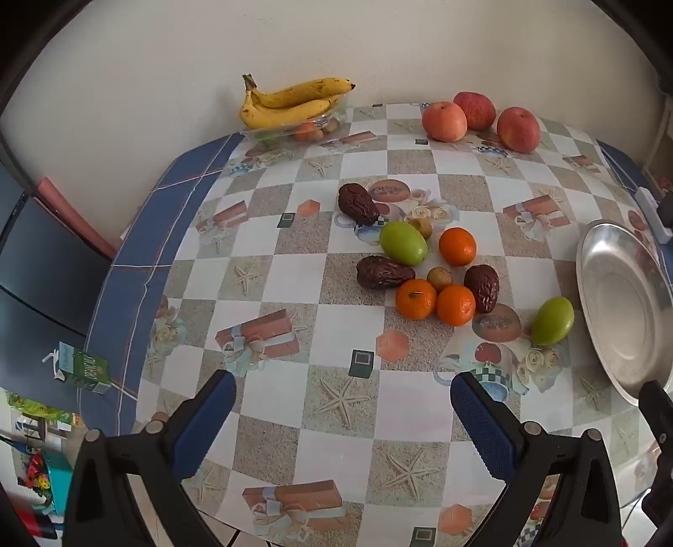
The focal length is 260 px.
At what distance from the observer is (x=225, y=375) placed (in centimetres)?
9.8

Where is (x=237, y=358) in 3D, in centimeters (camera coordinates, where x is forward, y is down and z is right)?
(25.3, 6.6, -10.9)

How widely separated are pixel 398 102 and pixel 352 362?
1.627 ft

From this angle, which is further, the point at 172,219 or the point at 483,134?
the point at 172,219

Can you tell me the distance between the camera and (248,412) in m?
0.225

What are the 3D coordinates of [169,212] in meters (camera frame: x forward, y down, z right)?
(0.416, -0.168, -0.345)

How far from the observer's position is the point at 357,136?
1.234ft

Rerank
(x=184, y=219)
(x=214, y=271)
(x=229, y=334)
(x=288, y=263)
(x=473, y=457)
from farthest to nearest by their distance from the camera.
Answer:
(x=184, y=219)
(x=214, y=271)
(x=288, y=263)
(x=229, y=334)
(x=473, y=457)

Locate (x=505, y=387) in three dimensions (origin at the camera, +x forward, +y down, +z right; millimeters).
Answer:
(185, 81, 145)

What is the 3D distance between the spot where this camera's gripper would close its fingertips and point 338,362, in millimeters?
101

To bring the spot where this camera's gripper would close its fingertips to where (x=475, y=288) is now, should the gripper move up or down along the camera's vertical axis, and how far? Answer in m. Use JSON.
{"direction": "up", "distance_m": 0.042}

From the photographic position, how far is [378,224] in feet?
0.941

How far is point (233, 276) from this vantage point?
29.9 cm

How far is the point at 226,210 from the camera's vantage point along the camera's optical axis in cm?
35.6

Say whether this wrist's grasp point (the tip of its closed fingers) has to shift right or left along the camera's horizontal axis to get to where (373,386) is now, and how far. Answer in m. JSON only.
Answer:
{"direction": "right", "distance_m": 0.029}

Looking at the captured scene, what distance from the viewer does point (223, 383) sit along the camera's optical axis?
95mm

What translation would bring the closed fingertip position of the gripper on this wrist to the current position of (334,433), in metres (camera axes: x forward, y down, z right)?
(0.072, 0.085, -0.005)

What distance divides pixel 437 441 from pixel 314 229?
10.20 inches

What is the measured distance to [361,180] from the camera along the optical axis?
1.048ft

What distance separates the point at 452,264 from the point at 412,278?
0.143 feet

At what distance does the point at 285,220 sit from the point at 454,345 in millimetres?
245

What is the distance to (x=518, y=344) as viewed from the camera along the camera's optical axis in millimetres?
197

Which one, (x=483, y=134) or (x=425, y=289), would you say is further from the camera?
(x=483, y=134)

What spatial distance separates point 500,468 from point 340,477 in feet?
0.553

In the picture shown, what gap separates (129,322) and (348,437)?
38.1cm

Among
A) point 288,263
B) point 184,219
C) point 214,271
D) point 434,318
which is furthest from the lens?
point 184,219

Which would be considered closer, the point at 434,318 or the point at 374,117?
the point at 434,318
